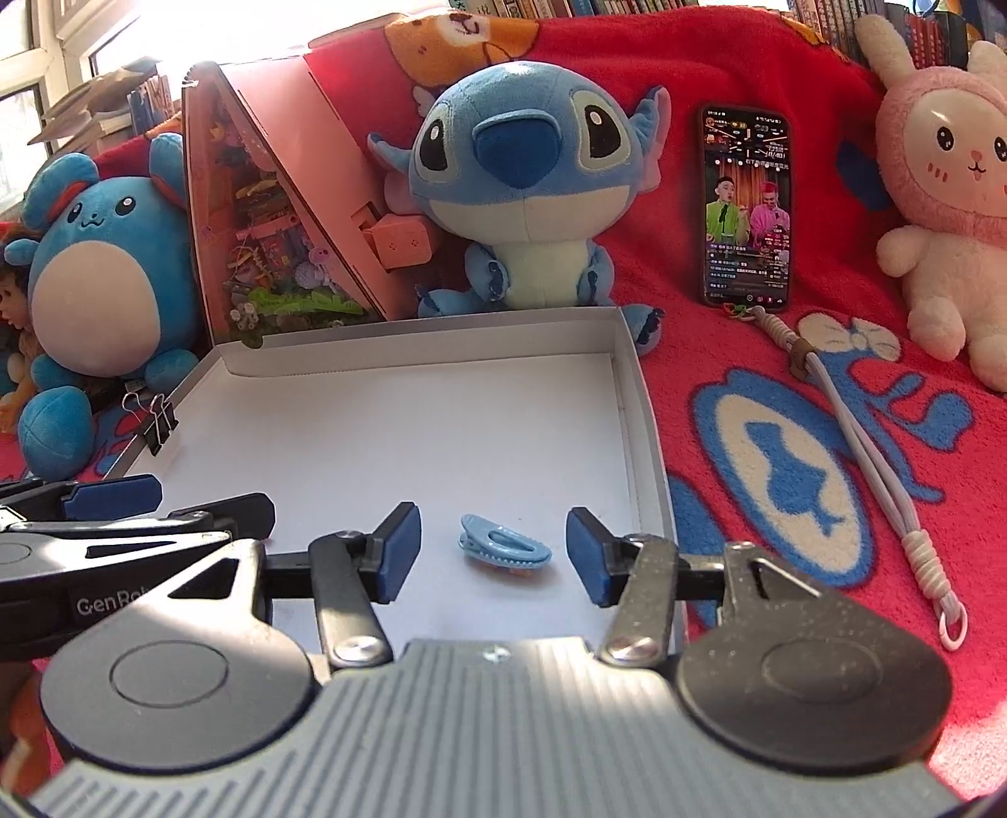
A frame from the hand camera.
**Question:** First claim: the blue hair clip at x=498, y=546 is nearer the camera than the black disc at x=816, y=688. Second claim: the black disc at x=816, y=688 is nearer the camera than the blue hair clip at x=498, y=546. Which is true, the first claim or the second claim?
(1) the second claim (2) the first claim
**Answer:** (1) the second claim

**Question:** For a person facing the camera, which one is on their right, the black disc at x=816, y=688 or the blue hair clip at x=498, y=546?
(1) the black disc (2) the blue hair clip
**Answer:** (2) the blue hair clip

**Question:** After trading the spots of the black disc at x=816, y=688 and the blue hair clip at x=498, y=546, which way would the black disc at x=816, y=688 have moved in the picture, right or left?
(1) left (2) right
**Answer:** (1) left

